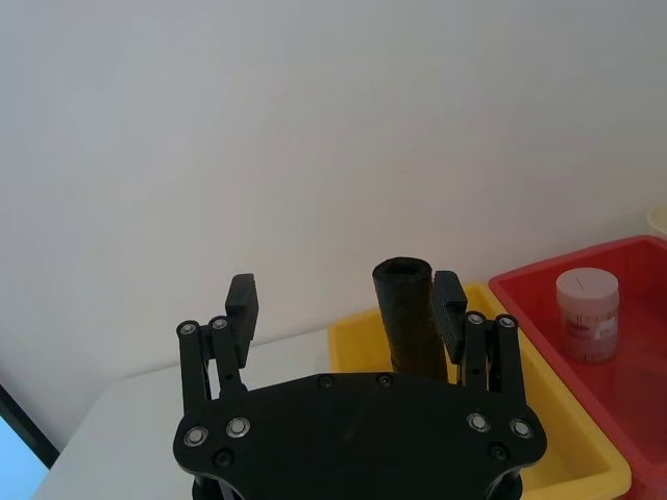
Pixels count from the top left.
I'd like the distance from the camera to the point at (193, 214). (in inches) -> 18.1 inches
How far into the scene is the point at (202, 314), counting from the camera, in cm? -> 50.8 centimetres
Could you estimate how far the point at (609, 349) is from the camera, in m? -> 0.382 metres
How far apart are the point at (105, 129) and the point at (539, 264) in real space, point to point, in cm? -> 48.3 centimetres
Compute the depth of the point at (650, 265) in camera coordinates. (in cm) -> 42.6 centimetres
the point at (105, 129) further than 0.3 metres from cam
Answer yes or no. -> yes
